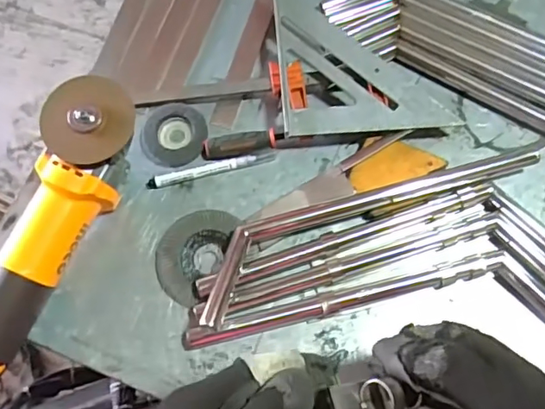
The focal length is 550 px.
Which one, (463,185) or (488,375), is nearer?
(488,375)

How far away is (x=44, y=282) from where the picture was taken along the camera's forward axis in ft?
1.64

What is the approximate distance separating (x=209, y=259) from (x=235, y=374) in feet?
0.75

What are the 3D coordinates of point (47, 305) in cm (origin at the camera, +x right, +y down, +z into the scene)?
(-21.3, 9.6, 52.8)

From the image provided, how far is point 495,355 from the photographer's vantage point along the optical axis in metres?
0.33

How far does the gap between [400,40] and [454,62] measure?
6.5cm

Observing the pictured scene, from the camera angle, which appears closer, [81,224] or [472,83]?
[81,224]

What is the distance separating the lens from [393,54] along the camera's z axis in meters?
0.60

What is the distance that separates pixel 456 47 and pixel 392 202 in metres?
0.20

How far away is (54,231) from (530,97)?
1.662ft

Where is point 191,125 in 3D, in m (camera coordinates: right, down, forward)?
(-0.085, -0.083, 0.579)

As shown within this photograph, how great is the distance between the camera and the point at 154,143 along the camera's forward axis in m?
0.58

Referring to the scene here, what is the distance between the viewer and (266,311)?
51.8 centimetres

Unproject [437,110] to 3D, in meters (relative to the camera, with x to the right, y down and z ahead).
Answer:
(0.167, -0.095, 0.549)

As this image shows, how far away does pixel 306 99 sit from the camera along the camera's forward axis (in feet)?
1.90

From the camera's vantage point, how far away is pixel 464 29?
1.978 feet

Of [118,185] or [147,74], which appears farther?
[147,74]

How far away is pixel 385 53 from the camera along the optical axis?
0.60 meters

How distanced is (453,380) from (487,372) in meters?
0.02

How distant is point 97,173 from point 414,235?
0.30 m

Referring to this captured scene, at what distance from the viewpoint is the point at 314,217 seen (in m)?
0.54

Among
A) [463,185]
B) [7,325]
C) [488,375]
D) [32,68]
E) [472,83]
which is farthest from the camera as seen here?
[32,68]

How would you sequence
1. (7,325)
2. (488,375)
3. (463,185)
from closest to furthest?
(488,375), (7,325), (463,185)
